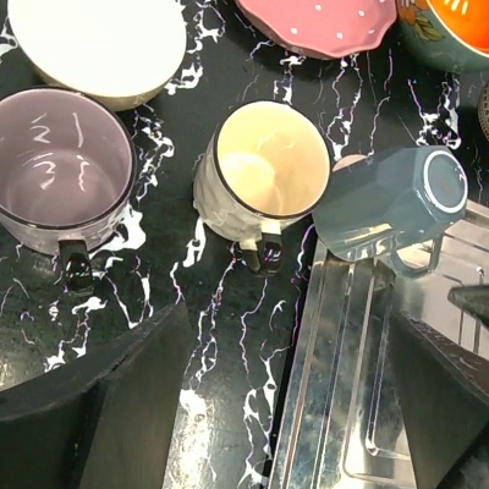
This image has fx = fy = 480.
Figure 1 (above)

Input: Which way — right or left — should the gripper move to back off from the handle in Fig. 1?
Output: right
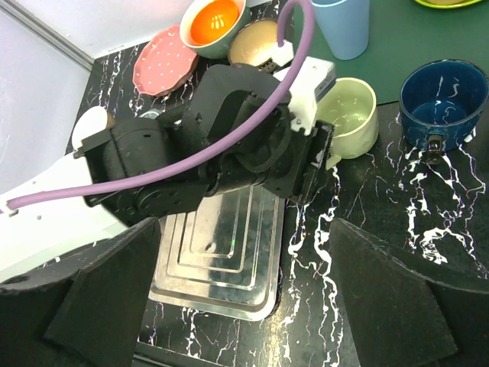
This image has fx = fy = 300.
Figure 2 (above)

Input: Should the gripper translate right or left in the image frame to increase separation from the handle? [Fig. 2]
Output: left
